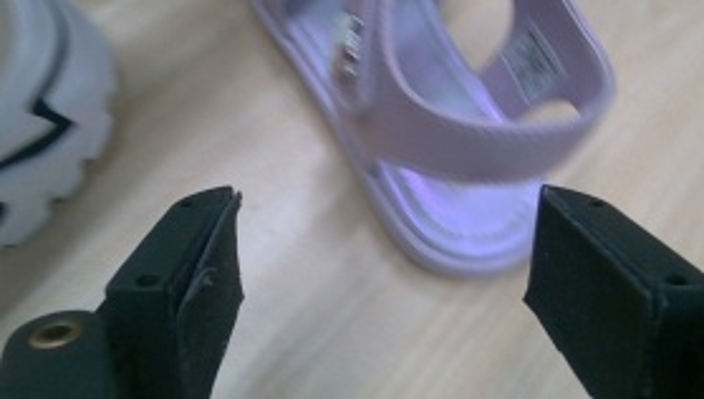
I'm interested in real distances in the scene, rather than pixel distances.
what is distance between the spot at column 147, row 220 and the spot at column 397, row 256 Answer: Approx. 7.5 cm.
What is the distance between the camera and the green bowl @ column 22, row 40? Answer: Not in frame.
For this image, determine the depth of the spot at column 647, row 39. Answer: Approx. 22.4 cm.
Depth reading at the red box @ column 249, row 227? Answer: Can't see any red box.
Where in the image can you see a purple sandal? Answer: column 455, row 79
